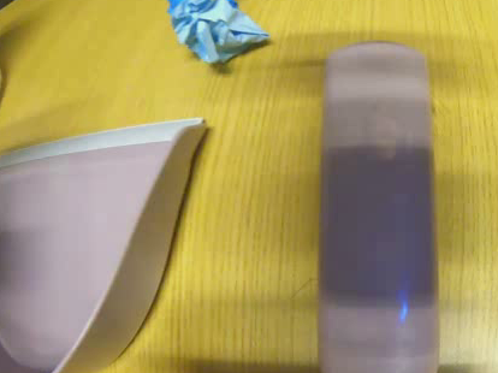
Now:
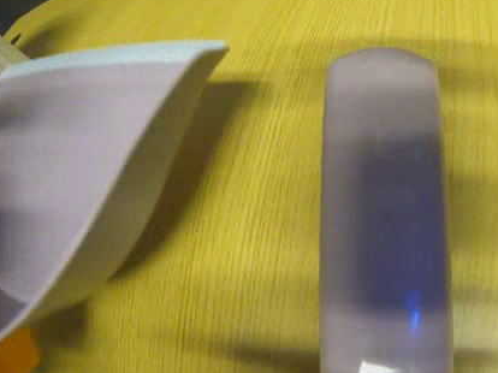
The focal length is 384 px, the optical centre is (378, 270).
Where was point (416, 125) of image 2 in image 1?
moved
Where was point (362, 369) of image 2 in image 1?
moved
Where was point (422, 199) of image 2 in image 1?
moved
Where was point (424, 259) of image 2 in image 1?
moved
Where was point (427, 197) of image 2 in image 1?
moved
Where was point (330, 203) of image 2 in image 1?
moved
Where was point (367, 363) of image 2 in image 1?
moved
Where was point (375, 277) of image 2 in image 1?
moved
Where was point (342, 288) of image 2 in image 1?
moved
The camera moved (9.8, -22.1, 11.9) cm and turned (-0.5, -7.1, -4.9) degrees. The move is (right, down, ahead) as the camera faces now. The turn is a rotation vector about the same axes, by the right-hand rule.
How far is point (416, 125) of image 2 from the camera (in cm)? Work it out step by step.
Match in image 1: it moved, so can't triangulate
Estimated depth ≈ 10.2 cm
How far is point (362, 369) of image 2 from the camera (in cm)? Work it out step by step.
Match in image 1: it moved, so can't triangulate
Estimated depth ≈ 9.5 cm
